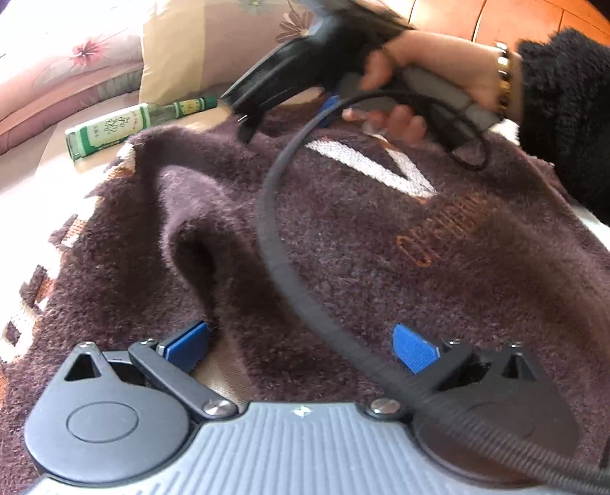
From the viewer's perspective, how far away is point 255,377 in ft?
0.429

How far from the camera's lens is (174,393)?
6.7 cm

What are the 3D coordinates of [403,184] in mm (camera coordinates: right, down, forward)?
(92, -68, 245)

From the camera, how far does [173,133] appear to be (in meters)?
0.231

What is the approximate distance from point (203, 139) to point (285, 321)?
19.6 cm

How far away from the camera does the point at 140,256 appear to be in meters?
0.165

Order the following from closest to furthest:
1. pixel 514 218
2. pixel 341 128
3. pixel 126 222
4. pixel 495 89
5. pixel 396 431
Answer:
pixel 396 431
pixel 495 89
pixel 126 222
pixel 514 218
pixel 341 128

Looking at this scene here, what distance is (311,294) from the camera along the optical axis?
6.45 inches

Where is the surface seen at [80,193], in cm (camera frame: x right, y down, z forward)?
(-24.6, -7.0, 23.4)

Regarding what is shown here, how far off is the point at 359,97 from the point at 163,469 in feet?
0.720

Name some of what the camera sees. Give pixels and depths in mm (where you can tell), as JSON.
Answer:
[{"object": "fuzzy dark-brown knit sweater", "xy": [343, 244], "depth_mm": 192}, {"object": "black cable", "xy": [275, 229]}]

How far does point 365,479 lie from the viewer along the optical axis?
0.040 metres

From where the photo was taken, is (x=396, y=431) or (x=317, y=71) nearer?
(x=396, y=431)

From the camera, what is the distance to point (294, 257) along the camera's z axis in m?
0.181

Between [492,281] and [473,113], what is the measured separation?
0.399 ft

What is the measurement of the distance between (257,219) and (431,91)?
152mm

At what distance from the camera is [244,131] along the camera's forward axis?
22.1 centimetres

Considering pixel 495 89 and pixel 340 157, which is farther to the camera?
pixel 340 157
